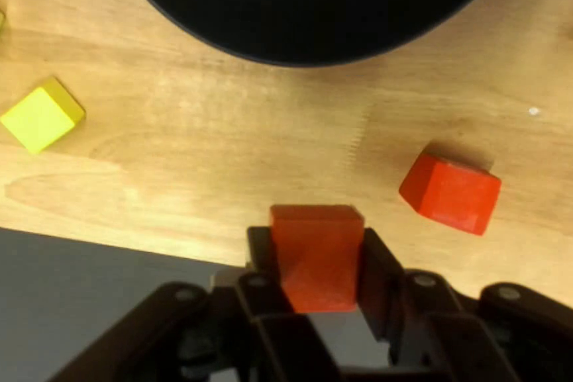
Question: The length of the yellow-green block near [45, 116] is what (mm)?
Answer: 40mm

